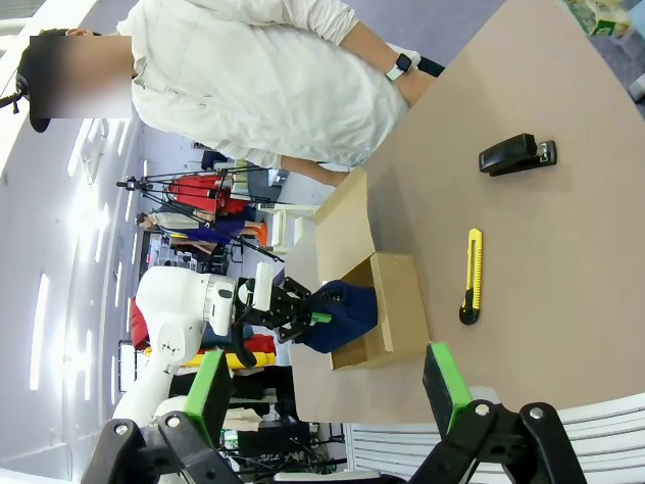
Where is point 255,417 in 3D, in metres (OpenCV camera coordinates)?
(-0.395, 1.034, 2.002)

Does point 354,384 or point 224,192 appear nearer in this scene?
point 354,384

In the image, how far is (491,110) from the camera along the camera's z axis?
51.8 cm

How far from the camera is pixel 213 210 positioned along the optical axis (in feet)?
12.63

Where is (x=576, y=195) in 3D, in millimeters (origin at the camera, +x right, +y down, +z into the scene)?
(315, -59, 383)

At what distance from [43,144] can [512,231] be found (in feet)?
12.67

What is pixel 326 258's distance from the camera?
0.85 meters

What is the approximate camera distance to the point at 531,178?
450 mm

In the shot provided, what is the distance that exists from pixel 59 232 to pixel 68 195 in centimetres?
51.2

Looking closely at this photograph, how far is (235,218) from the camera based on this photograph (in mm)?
4232

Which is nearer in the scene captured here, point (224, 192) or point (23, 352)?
point (23, 352)

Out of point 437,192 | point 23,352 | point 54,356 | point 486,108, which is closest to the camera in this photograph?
point 486,108

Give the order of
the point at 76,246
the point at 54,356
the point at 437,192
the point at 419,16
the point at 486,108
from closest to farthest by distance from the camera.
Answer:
the point at 486,108
the point at 437,192
the point at 419,16
the point at 54,356
the point at 76,246

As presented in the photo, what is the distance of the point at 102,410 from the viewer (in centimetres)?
496.0

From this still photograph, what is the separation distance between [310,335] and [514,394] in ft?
1.31

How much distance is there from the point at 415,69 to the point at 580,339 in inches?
26.26

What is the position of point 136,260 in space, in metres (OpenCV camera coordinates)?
(-3.496, 0.344, 6.358)

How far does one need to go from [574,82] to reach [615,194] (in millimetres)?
162

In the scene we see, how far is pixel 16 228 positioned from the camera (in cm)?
233.7

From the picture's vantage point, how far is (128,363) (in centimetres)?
607.0

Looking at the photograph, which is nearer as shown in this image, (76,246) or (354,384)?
(354,384)

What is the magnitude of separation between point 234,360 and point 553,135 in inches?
78.10

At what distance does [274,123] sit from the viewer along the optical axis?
800 millimetres
